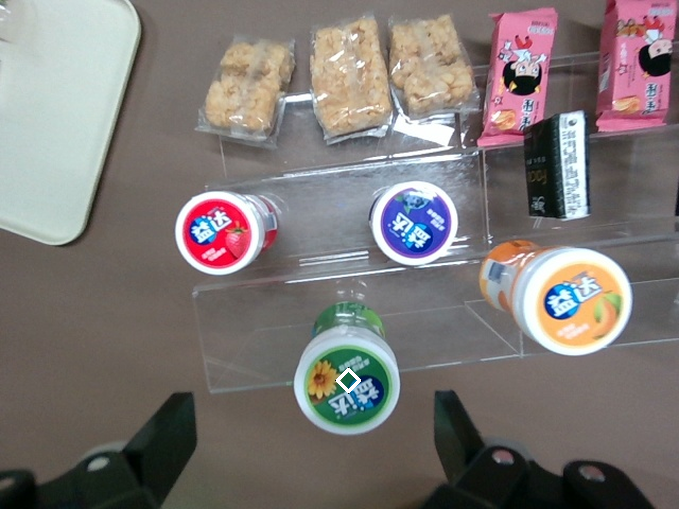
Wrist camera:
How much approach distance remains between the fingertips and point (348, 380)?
Ignoring sideways offset, point (348, 380) is ahead of the fingertips along the gripper's axis by 52 mm.
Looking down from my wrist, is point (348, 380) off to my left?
nope
